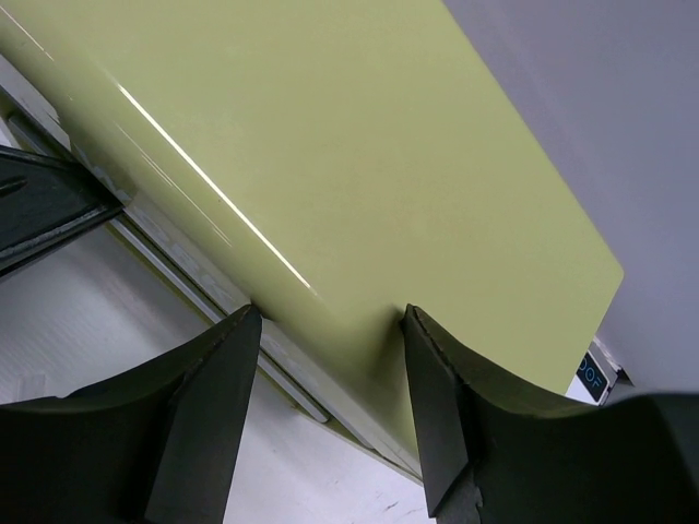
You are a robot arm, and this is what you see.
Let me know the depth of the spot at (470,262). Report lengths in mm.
169
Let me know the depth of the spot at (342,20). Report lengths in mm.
152
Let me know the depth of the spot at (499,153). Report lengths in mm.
182
